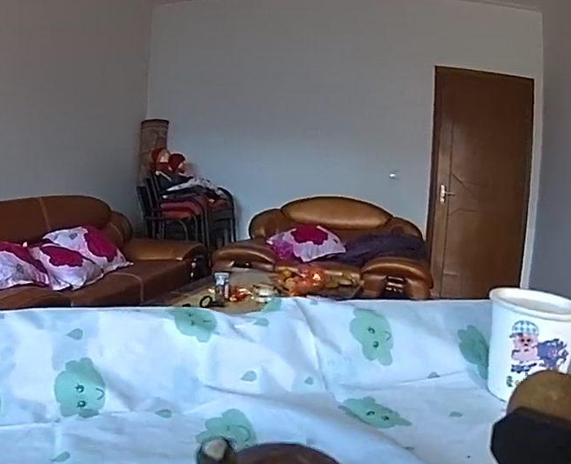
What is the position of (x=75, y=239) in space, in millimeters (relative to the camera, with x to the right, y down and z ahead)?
(-1255, 1, 3031)

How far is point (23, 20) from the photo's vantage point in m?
3.13

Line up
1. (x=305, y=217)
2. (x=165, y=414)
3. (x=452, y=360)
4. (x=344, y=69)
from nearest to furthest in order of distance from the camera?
1. (x=165, y=414)
2. (x=452, y=360)
3. (x=305, y=217)
4. (x=344, y=69)

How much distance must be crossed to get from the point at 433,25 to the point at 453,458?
4.63m

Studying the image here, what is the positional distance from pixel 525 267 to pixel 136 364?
4422 mm

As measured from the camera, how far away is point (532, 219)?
13.929 ft

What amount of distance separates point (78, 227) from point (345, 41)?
274.9 cm

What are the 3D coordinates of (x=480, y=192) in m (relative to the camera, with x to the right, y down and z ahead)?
(1.645, -0.393, 4.321)

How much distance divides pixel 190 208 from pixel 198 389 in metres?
3.84

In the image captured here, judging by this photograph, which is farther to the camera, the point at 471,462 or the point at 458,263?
the point at 458,263

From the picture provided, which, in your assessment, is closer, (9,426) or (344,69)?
(9,426)

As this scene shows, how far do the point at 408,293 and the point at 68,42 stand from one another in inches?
121.50

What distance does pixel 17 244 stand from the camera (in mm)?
2527

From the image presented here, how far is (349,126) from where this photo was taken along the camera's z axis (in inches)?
177.14

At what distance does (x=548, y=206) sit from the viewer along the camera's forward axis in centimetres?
395.9

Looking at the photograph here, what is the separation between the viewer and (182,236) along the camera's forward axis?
4232 millimetres

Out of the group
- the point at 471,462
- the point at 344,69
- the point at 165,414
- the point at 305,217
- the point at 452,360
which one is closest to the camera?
the point at 471,462

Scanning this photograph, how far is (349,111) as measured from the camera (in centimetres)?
449.8

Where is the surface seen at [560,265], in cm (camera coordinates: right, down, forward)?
(202.5, 15.1, 355.7)

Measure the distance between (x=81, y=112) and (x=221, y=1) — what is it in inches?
69.72

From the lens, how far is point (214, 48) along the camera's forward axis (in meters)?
4.74

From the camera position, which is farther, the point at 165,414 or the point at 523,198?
the point at 523,198

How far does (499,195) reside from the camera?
429.1 centimetres
